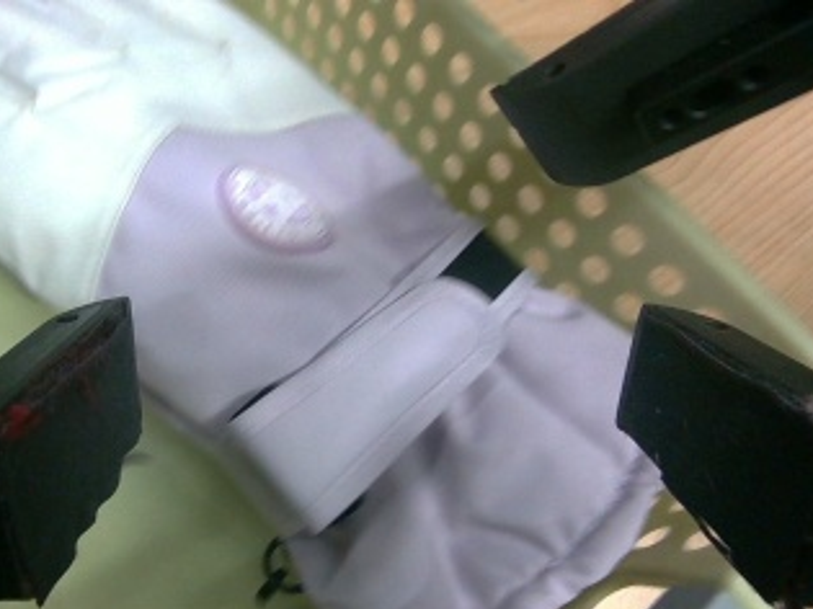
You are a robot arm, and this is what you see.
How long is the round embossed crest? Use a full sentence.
The true length of the round embossed crest, not its pixel size, is 2.8cm.

